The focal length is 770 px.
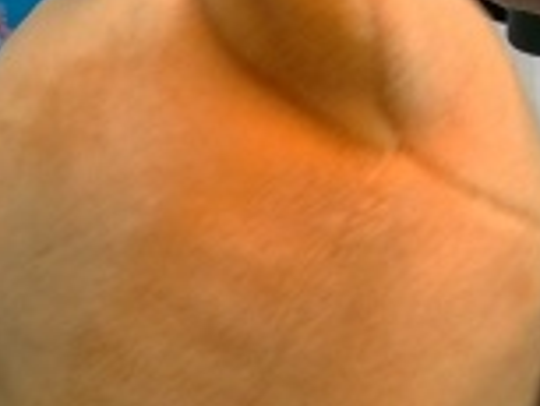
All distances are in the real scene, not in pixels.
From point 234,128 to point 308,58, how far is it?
0.010 metres

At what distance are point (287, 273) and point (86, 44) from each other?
3.6cm

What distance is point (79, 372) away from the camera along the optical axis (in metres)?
0.090

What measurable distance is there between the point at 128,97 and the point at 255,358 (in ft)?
0.110

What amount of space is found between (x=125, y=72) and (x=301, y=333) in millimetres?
36

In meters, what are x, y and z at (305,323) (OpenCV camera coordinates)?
(0.004, 0.014, 0.090)

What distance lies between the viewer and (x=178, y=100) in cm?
8.2

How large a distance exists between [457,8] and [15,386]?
0.066m

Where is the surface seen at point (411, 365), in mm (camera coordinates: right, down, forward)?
(15, 17, 83)

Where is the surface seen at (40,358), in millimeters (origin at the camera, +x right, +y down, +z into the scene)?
(-29, 19, 93)

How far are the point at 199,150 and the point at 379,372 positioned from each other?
3.2cm

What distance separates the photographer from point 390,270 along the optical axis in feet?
0.283

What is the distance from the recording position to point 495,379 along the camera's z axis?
0.087 m

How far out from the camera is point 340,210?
80 mm

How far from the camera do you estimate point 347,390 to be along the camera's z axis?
0.298 ft

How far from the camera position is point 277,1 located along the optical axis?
3.10 inches

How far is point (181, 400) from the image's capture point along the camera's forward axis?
3.52 inches

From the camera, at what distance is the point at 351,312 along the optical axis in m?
0.091
